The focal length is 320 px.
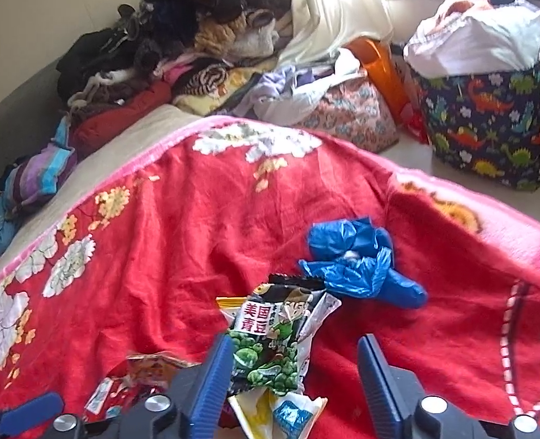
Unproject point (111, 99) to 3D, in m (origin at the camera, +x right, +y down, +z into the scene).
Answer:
(-0.756, -0.589, 1.334)

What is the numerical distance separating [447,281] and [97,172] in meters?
1.033

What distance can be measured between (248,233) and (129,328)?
0.425 feet

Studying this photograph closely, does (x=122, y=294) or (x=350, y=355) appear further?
(x=122, y=294)

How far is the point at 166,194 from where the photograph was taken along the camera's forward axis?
1.464ft

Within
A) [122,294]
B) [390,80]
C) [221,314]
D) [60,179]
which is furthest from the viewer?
[390,80]

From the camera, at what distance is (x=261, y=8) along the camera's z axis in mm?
1395

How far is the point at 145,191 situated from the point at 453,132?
0.970 m

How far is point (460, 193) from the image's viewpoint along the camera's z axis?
264 millimetres

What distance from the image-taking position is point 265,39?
142.9 centimetres

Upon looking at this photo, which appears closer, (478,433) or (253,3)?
(478,433)

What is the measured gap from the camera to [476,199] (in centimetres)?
25.0

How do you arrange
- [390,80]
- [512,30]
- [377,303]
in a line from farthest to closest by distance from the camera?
[390,80]
[512,30]
[377,303]

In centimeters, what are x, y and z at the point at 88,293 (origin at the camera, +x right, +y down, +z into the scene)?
(-20.8, 7.7, 31.9)

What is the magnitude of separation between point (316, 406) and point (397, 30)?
1.656 metres

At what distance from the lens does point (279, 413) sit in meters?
0.139

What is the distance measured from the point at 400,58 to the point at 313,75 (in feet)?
1.631

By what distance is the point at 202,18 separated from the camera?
1.343 meters

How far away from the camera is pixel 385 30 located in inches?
50.49

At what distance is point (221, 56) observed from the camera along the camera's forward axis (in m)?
1.463

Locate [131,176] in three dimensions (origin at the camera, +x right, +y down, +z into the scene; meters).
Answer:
(-0.248, -0.082, 0.543)

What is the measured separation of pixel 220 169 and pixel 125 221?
158mm

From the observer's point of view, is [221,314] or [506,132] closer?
[221,314]
